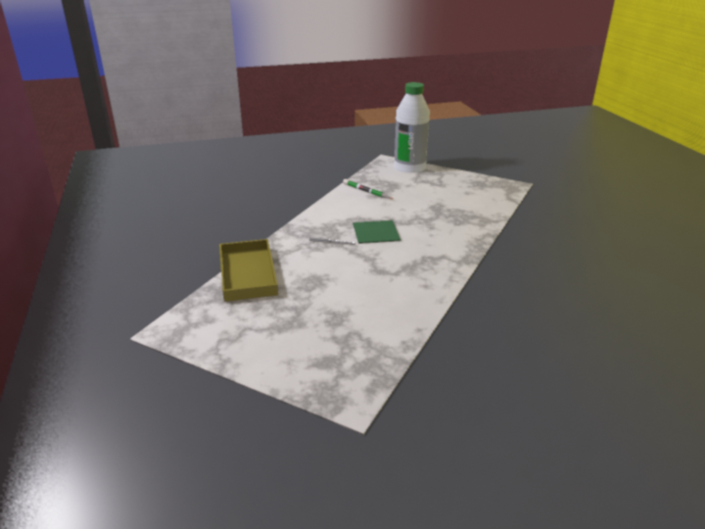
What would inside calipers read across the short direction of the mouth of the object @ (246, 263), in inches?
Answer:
2.4 inches.
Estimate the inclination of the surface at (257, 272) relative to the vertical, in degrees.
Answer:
90°.
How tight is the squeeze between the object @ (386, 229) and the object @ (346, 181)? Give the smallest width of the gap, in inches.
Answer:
2.8 inches.
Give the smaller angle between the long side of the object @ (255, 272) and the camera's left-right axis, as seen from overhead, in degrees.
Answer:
77°.
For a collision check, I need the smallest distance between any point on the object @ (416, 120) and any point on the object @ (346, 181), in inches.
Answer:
4.0 inches.
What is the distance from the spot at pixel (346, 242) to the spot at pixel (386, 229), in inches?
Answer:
2.7 inches.
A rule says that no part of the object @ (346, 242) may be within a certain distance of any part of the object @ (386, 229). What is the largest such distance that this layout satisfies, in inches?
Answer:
0.2 inches.
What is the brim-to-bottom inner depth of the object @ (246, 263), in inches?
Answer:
0.5 inches.
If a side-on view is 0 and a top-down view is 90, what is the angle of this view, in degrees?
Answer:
31°.
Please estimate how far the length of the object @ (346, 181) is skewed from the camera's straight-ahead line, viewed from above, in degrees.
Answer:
50°.
